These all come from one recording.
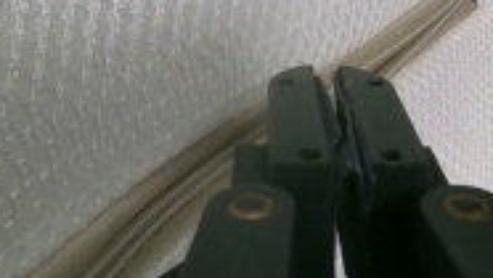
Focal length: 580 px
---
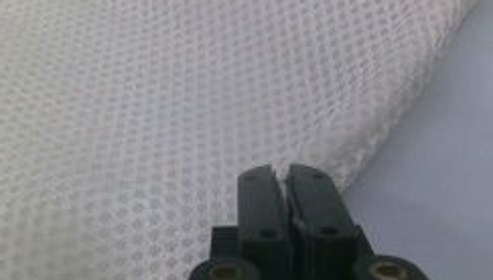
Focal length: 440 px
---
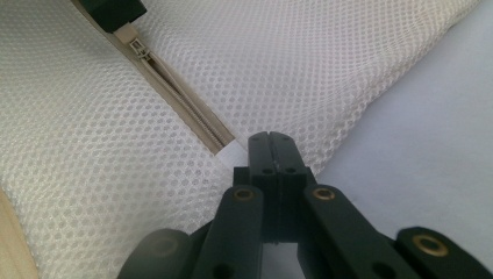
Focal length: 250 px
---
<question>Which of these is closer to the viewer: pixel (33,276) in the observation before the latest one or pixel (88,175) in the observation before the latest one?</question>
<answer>pixel (33,276) in the observation before the latest one</answer>
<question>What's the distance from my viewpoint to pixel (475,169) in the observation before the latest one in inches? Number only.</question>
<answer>5.0</answer>
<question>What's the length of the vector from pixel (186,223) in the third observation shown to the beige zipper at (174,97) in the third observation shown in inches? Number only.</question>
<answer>2.1</answer>
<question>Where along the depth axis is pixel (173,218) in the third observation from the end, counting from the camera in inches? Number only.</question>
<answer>3.9</answer>
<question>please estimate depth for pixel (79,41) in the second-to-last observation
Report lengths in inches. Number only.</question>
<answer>6.7</answer>
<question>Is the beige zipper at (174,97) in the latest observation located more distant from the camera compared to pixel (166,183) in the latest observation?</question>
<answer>Yes</answer>
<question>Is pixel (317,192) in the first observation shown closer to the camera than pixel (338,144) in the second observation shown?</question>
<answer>Yes</answer>
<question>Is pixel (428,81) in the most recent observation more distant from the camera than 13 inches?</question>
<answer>No</answer>
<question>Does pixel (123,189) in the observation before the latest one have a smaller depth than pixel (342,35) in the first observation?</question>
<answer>Yes</answer>
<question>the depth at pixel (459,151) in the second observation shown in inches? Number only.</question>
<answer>5.2</answer>
